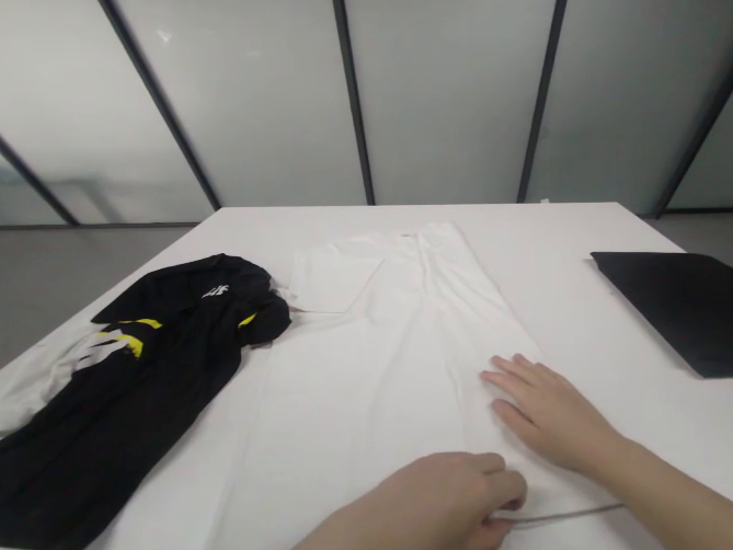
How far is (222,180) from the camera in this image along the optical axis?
2.377 metres

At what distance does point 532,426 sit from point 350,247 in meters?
0.573

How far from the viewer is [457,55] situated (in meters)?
1.467

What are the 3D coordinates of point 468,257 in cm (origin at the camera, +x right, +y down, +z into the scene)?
(22.5, -5.1, 72.2)

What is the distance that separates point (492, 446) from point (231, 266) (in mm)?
650

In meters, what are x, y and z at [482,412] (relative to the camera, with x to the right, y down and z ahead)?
(0.148, 0.226, 0.438)

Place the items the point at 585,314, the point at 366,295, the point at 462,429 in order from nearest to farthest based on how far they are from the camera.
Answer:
1. the point at 462,429
2. the point at 585,314
3. the point at 366,295

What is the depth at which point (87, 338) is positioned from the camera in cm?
65.5

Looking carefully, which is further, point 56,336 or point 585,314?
point 56,336

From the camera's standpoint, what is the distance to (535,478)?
0.366m

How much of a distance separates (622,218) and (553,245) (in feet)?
0.929

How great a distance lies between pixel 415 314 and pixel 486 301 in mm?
132

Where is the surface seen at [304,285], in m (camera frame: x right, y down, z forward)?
(-0.114, 0.023, 0.721)

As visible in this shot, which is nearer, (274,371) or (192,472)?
(192,472)

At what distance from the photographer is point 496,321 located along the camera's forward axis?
22.00 inches

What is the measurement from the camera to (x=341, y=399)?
0.496 meters

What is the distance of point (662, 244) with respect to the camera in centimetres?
68.7

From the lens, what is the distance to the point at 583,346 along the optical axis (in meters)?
0.491

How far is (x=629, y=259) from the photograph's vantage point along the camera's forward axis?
25.94 inches

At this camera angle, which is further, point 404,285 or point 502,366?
point 404,285

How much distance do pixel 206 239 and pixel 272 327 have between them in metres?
0.479

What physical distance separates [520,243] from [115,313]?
792 millimetres

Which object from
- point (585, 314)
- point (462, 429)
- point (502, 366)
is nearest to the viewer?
point (462, 429)
